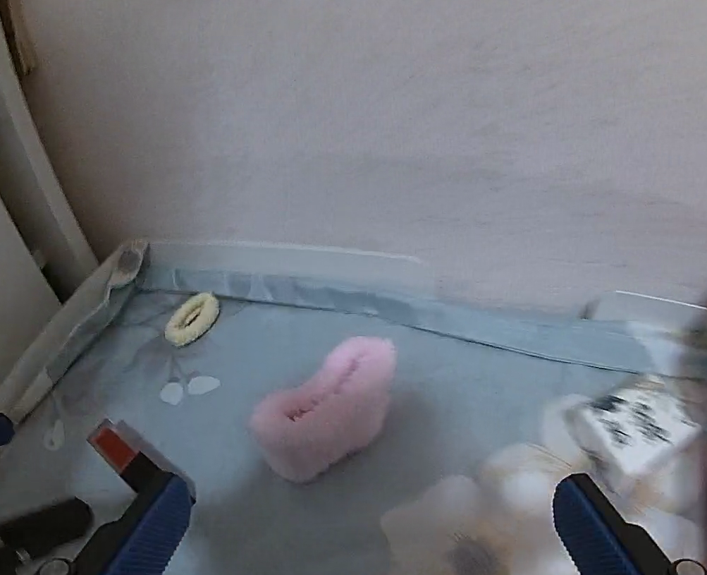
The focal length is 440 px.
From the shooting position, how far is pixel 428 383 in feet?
0.80

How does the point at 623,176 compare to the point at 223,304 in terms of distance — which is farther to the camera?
the point at 223,304

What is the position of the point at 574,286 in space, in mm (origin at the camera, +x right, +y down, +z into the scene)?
(137, -4, 245)

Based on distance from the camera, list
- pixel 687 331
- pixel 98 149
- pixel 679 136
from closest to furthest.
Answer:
pixel 679 136, pixel 687 331, pixel 98 149

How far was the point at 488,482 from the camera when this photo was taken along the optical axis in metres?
0.19

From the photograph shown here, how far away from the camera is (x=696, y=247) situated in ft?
0.63

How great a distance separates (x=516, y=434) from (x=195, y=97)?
10.75 inches

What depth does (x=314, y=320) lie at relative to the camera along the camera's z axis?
0.965 feet

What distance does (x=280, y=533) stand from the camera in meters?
0.18

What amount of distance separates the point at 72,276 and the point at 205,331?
16.8 centimetres

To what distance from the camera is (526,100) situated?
0.19m

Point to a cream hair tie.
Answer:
(192, 318)

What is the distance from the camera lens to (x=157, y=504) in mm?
82

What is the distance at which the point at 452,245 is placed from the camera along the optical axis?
0.26 meters

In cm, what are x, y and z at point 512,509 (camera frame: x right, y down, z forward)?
(7.7, 10.4, 17.7)

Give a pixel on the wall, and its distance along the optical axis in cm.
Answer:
(438,83), 19.7 cm

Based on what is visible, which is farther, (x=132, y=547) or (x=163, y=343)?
(x=163, y=343)

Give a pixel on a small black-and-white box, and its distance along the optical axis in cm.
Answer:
(642, 423), 17.8 cm

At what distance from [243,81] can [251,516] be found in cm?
23.7

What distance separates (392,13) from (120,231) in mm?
288

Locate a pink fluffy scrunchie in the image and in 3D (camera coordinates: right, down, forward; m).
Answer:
(326, 419), at (-0.013, 0.061, 0.193)
